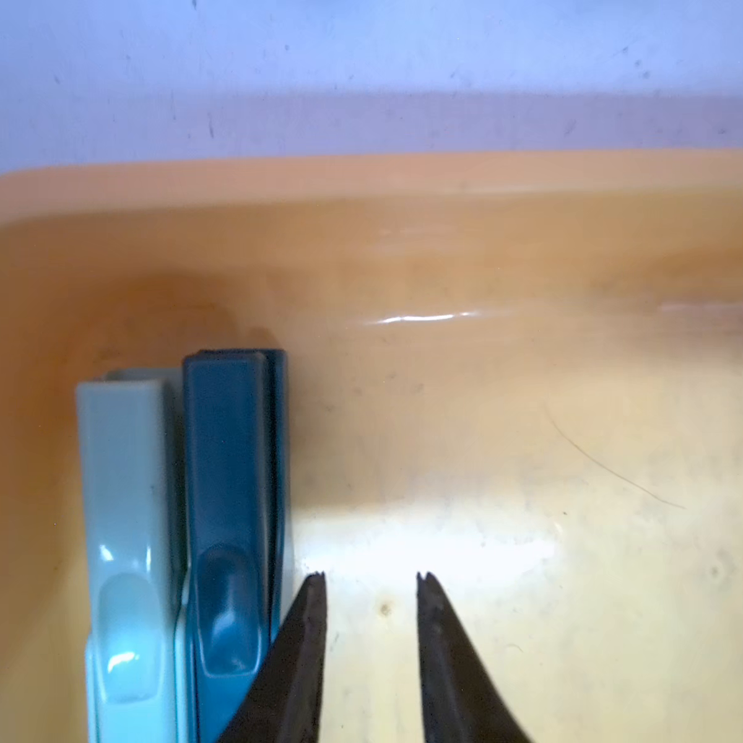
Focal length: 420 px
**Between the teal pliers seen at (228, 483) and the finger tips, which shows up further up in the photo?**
the teal pliers seen at (228, 483)

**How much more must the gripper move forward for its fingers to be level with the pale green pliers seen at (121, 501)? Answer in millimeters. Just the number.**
16

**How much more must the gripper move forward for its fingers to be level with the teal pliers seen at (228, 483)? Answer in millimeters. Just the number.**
22

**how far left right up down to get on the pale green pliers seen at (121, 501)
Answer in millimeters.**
left by 61; up by 13

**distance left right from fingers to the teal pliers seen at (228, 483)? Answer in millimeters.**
left by 36

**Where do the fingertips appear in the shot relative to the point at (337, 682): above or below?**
above

